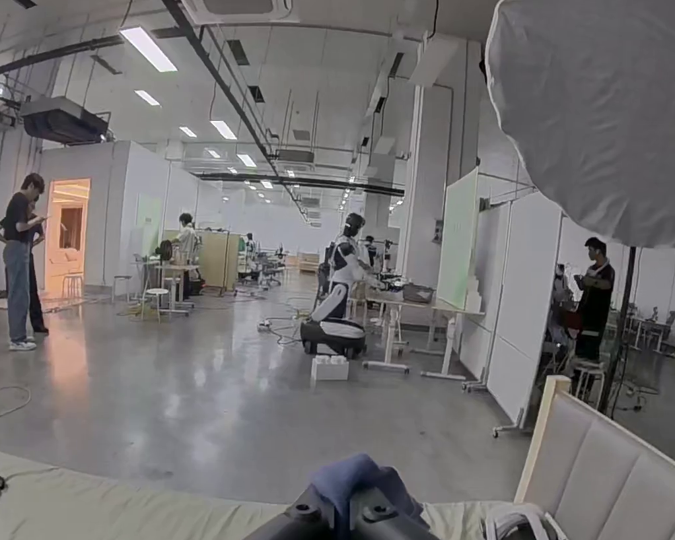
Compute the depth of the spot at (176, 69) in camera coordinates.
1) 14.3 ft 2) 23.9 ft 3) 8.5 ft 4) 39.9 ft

1

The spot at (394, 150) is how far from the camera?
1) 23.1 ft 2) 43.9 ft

1

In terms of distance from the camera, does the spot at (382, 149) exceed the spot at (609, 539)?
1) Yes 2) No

1

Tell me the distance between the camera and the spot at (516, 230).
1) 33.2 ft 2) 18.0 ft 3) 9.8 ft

3

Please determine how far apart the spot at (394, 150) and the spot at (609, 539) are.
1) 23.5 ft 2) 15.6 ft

1

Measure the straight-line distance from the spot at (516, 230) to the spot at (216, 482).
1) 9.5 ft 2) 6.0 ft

1

